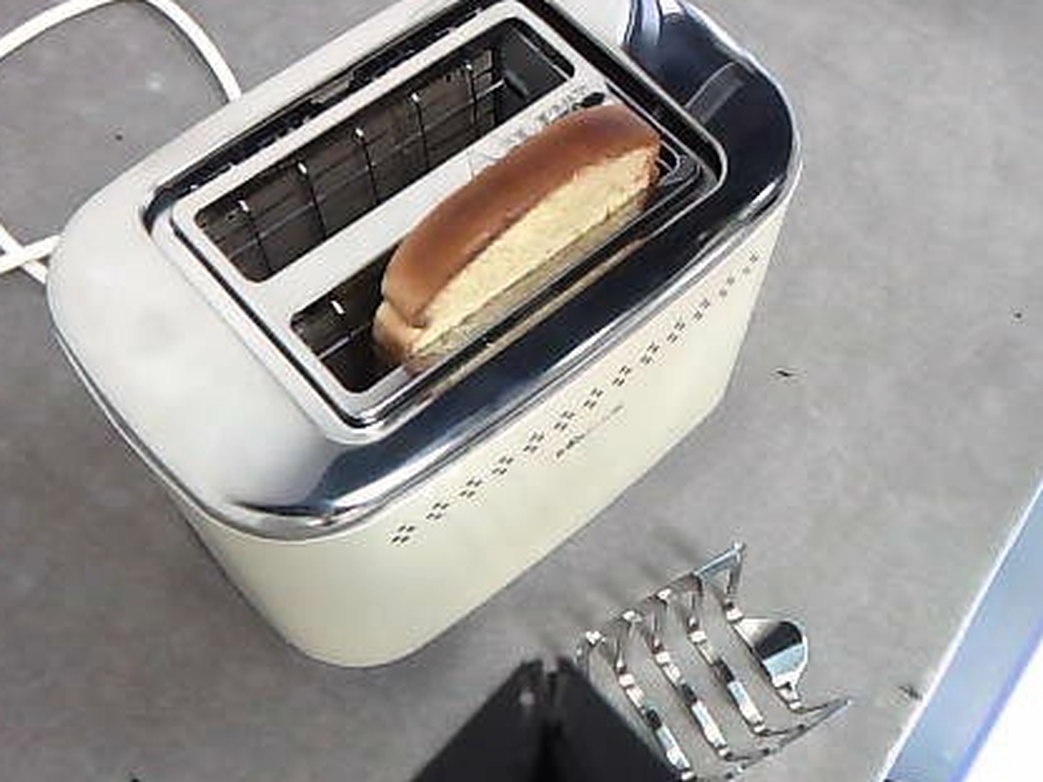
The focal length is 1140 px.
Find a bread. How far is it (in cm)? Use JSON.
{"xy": [580, 179], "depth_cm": 34.5}
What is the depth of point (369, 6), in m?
0.651
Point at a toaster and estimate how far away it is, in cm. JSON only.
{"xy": [362, 492], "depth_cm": 33.4}
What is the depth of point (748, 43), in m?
0.647
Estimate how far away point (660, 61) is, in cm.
40.6
